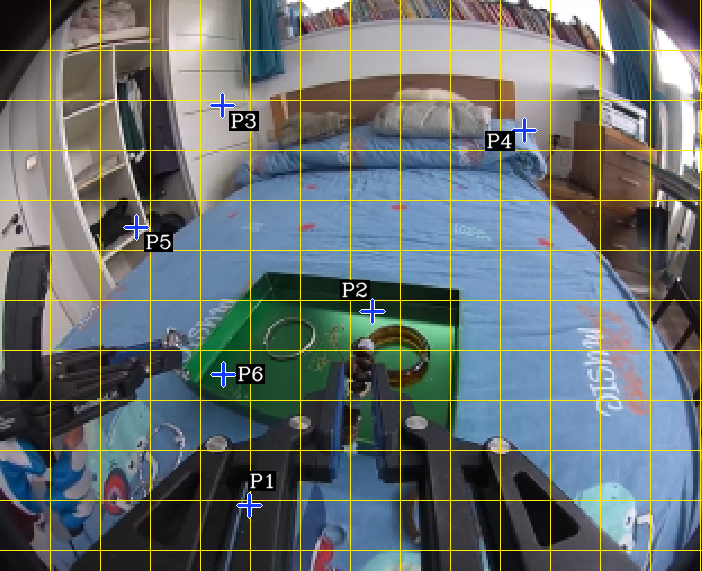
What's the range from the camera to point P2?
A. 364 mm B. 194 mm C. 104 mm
A
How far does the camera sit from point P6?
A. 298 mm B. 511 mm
A
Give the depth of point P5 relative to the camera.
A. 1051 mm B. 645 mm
A
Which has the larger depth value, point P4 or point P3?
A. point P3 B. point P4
A
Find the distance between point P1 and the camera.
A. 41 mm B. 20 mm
A
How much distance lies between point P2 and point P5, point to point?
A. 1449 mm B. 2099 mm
A
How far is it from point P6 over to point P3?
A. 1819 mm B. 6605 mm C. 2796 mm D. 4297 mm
A
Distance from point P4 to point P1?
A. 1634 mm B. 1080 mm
A
